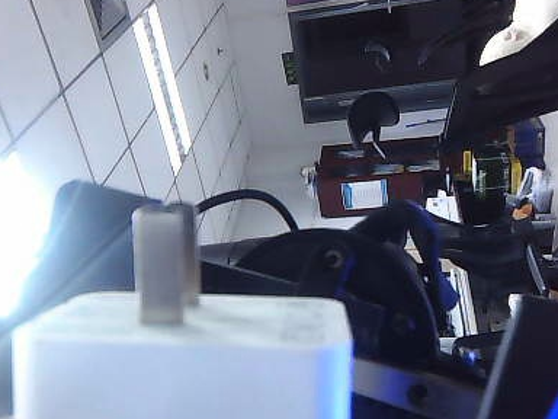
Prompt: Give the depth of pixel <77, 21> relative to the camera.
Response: 3.75 m

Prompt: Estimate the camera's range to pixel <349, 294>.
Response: 0.19 m

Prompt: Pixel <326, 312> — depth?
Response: 0.10 m

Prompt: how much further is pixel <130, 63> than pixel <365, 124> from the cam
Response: 2.45 m

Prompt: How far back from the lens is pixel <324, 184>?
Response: 6.06 m

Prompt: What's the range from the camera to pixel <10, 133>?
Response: 3.04 m

